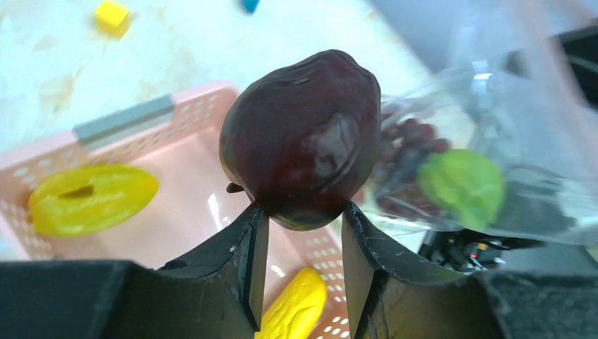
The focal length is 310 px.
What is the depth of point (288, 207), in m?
0.116
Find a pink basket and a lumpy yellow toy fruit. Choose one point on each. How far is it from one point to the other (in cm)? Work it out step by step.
Pink basket: pixel (159, 135), depth ≈ 30.0 cm
Lumpy yellow toy fruit: pixel (88, 198), depth ≈ 24.6 cm
Offset in the image plane ≈ 6.5 cm
Depth offset = 30.0 - 24.6 = 5.4 cm
Distance = √(offset in the image plane² + depth offset²) = √(6.5² + 5.4²) = 8.5 cm
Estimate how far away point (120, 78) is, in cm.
34.2
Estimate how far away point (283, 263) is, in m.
0.355
